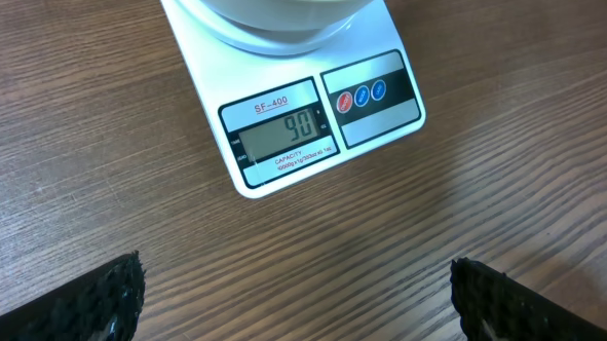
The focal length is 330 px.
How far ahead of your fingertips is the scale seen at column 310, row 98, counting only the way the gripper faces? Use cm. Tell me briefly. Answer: Approximately 14.7 centimetres.
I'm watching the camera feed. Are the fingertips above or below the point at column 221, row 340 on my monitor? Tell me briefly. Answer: The fingertips appear above the point at column 221, row 340 in the picture.
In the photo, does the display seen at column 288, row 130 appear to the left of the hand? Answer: yes
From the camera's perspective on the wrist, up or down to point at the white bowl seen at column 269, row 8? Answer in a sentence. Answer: Head up to aim at the white bowl seen at column 269, row 8.
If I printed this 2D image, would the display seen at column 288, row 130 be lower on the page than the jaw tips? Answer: No.
